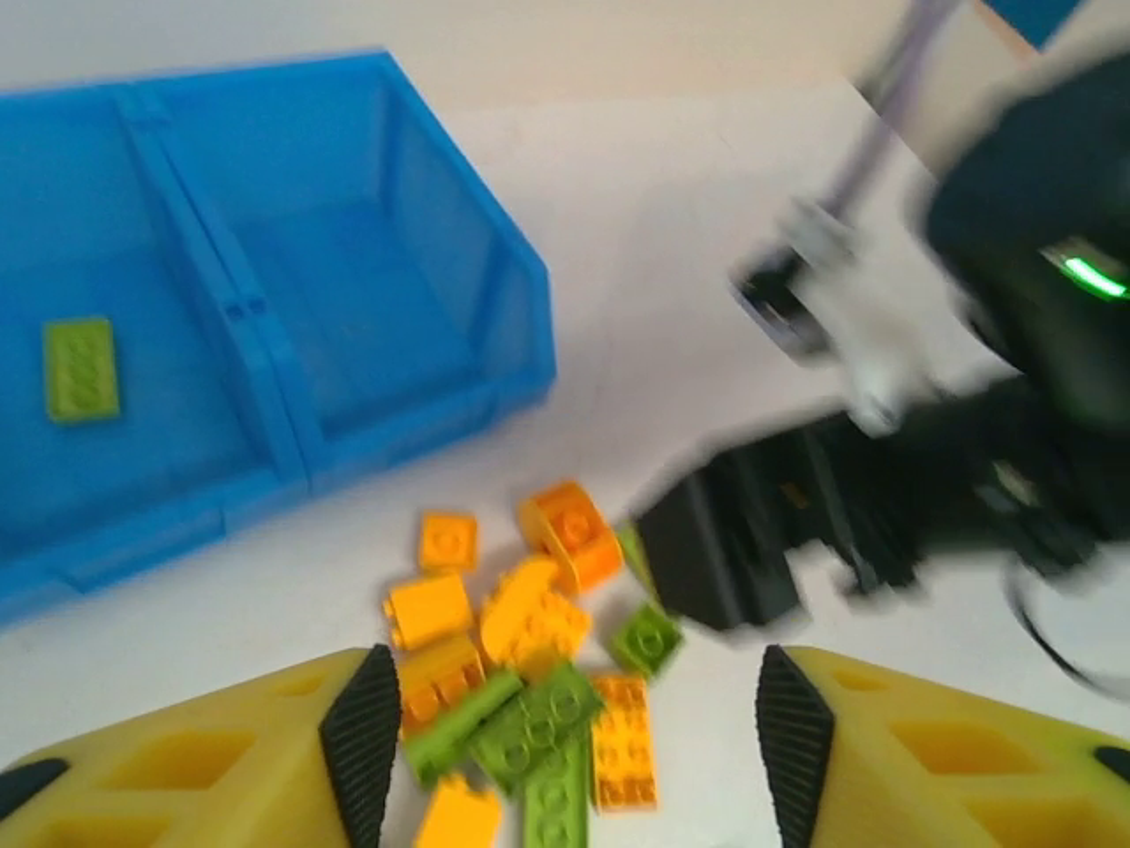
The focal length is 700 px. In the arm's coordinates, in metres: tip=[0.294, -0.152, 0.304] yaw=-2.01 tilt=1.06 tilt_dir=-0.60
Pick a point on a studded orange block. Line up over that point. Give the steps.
Studded orange block: at (562, 525)
Where the gripper would land: (423, 824)
Gap right in the picture ≈ 0.059 m
Gap up in the picture ≈ 0.145 m
Picture right, in the arm's axes = (cos(yaw), sin(yaw)) = (cos(-2.01), sin(-2.01)) = (-0.425, -0.905)
Picture up, in the arm's axes = (-sin(yaw), cos(yaw)) = (0.905, -0.425)
Move = gap right · picture right + gap up · picture up = 0.059 · (-0.425, -0.905) + 0.145 · (0.905, -0.425) = (0.106, -0.115) m
New position = tip + move = (0.294, -0.152) + (0.106, -0.115) = (0.400, -0.267) m
Length of the move = √(0.106² + (-0.115)²) = 0.156 m
Lined up to begin with (within 0.02 m)? 0.156 ≥ 0.02, so no
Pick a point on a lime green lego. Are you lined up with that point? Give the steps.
Lime green lego: at (80, 363)
Where the gripper would land: (423, 824)
Gap right in the picture ≈ -0.214 m
Gap up in the picture ≈ 0.222 m
Picture right, in the arm's axes = (cos(yaw), sin(yaw)) = (cos(-2.01), sin(-2.01)) = (-0.425, -0.905)
Picture up, in the arm's axes = (-sin(yaw), cos(yaw)) = (0.905, -0.425)
Move = gap right · picture right + gap up · picture up = -0.214 · (-0.425, -0.905) + 0.222 · (0.905, -0.425) = (0.292, 0.099) m
New position = tip + move = (0.294, -0.152) + (0.292, 0.099) = (0.586, -0.053) m
Length of the move = √(0.292² + 0.099²) = 0.308 m
Lined up (within 0.02 m)? 0.308 ≥ 0.02, so no
